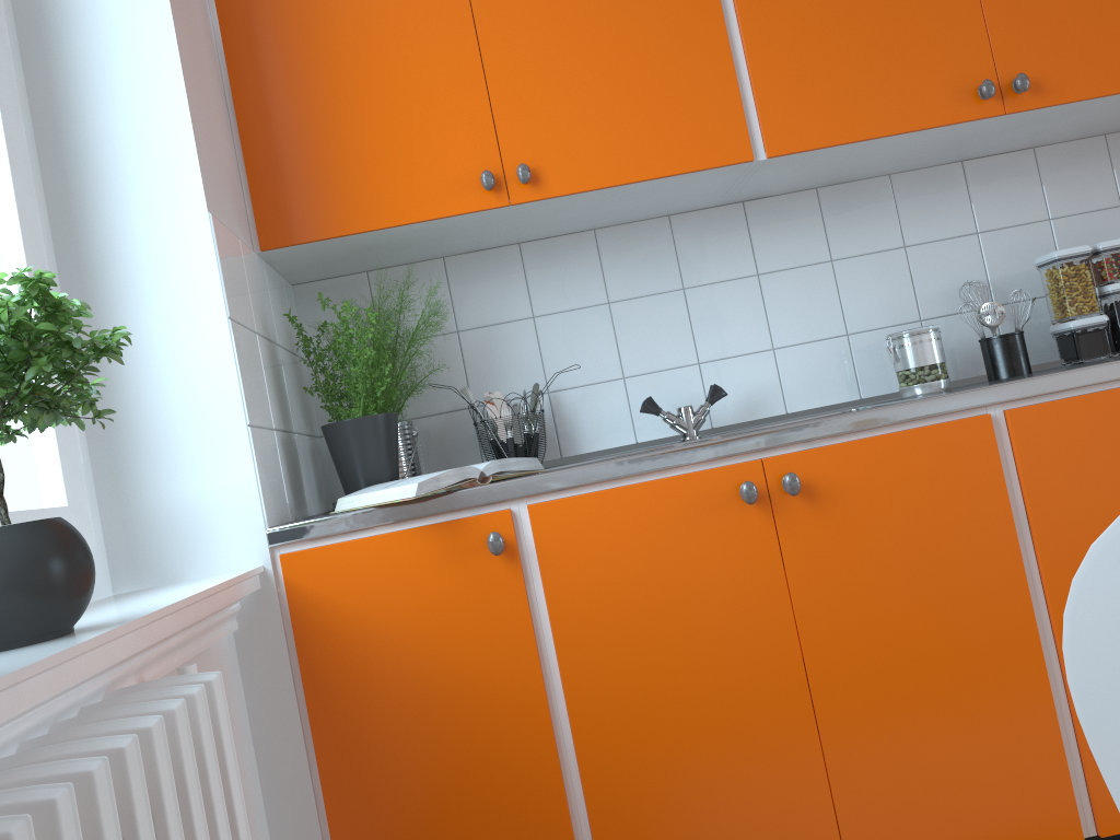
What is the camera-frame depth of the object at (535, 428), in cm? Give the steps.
Opposite edges: (533, 391), (535, 457)
Physical size across the line of sight ≈ 15.2 cm
Apparent size = √((535 - 533)² + (457 - 391)²) = 66 px
Focal length ≈ 970 px
Distance from the camera = focal length · physical size / apparent size = 970 · 15.2 / 66 = 223.4 cm
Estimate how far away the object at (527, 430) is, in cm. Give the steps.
Opposite edges: (528, 409), (526, 457)
Physical size across the line of sight ≈ 10.9 cm
Apparent size = √((528 - 526)² + (457 - 409)²) = 48 px
Distance from the camera = focal length · physical size / apparent size = 970 · 10.9 / 48 = 220.3 cm
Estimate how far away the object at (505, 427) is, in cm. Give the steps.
Opposite edges: (500, 392), (511, 454)
Physical size across the line of sight ≈ 14.7 cm
Apparent size = √((511 - 500)² + (454 - 392)²) = 63 px
Distance from the camera = focal length · physical size / apparent size = 970 · 14.7 / 63 = 226.3 cm
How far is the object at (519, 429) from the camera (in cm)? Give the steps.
Opposite edges: (517, 403), (520, 457)
Physical size across the line of sight ≈ 12.4 cm
Apparent size = √((520 - 517)² + (457 - 403)²) = 54 px
Distance from the camera = focal length · physical size / apparent size = 970 · 12.4 / 54 = 222.7 cm
